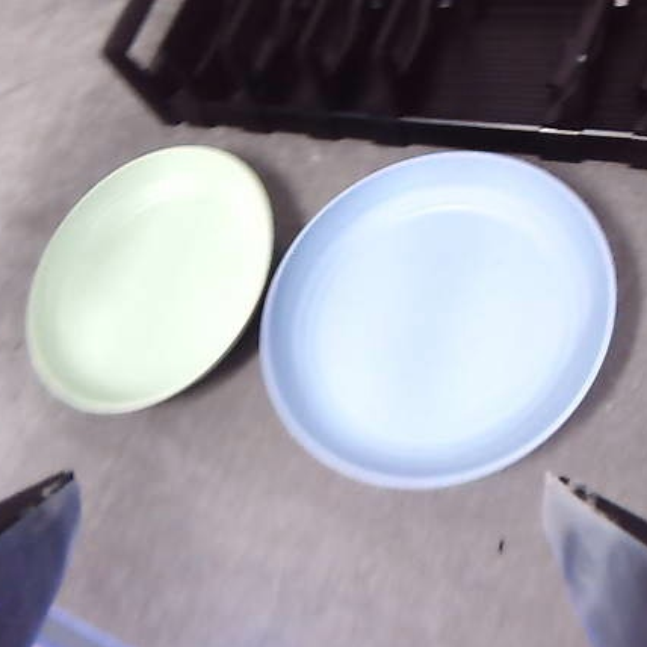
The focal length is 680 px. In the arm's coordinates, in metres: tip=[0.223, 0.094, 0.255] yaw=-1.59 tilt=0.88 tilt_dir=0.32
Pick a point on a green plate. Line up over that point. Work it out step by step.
Green plate: pixel (151, 277)
Where the gripper would land: (514, 624)
Error right in the image ~ -0.232 m
Error up in the image ~ 0.241 m
Image right, in the arm's axes = (cos(yaw), sin(yaw)) = (cos(-1.59), sin(-1.59)) = (-0.019, -1.000)
Image up, in the arm's axes = (-sin(yaw), cos(yaw)) = (1.000, -0.019)
Move = error right * image right + error up * image up = -0.232 * (-0.019, -1.000) + 0.241 * (1.000, -0.019) = (0.245, 0.227) m
New position = tip + move = (0.223, 0.094) + (0.245, 0.227) = (0.468, 0.321) m
Length of the move = sqrt(0.245**2 + 0.227**2) = 0.334 m
Lined up before moving (within 0.02 m)? 0.334 >= 0.02, so no
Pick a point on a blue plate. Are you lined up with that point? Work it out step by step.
Blue plate: pixel (440, 316)
Where the gripper would land: (514, 624)
Error right in the image ~ -0.022 m
Error up in the image ~ 0.168 m
Image right, in the arm's axes = (cos(yaw), sin(yaw)) = (cos(-1.59), sin(-1.59)) = (-0.019, -1.000)
Image up, in the arm's axes = (-sin(yaw), cos(yaw)) = (1.000, -0.019)
Move = error right * image right + error up * image up = -0.022 * (-0.019, -1.000) + 0.168 * (1.000, -0.019) = (0.168, 0.019) m
New position = tip + move = (0.223, 0.094) + (0.168, 0.019) = (0.391, 0.113) m
Length of the move = sqrt(0.168**2 + 0.019**2) = 0.169 m
Lined up (within 0.02 m)? 0.169 >= 0.02, so no
